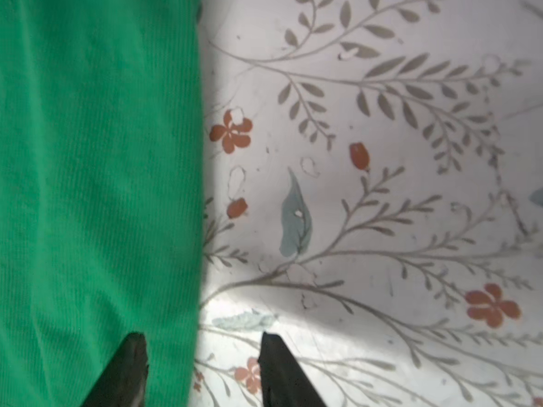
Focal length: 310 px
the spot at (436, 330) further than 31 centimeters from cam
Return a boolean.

False

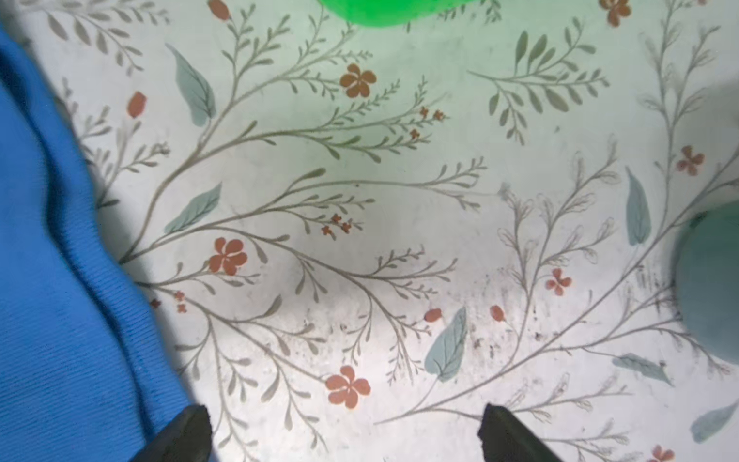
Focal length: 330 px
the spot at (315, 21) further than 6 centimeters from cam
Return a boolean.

True

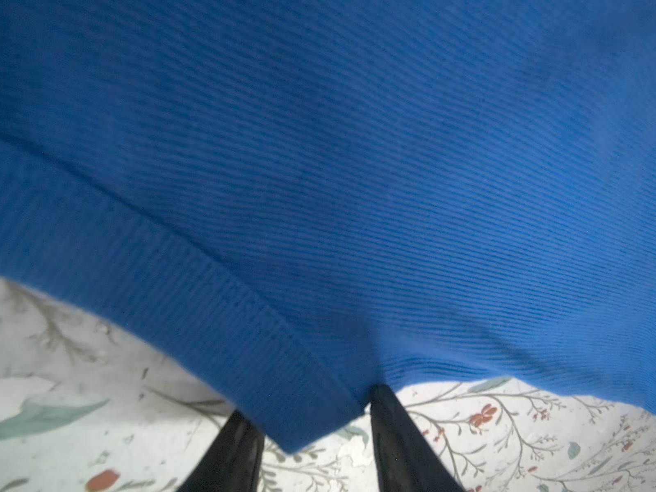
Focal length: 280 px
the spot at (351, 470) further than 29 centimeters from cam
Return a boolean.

False

